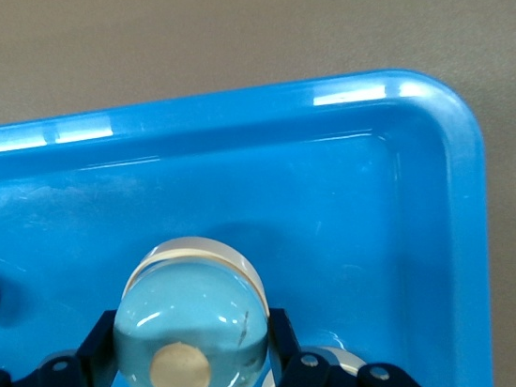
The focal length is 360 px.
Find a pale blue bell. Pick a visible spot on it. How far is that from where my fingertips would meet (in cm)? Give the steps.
Where the fingertips would meet: pixel (193, 324), depth ≈ 16.4 cm
Pale blue bell: pixel (190, 318), depth ≈ 12.1 cm
Ahead = object depth - fingertip depth = 12.1 - 16.4 = -4.3 cm
Right of the fingertips ≈ 0.2 cm
Down from the fingertips ≈ -1.7 cm
Distance = √(ahead² + right² + down²) = √((-4.3)² + 0.2² + (-1.7)²) = 4.6 cm
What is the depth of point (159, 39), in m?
0.178
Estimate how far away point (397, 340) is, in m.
0.180
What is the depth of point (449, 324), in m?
0.152
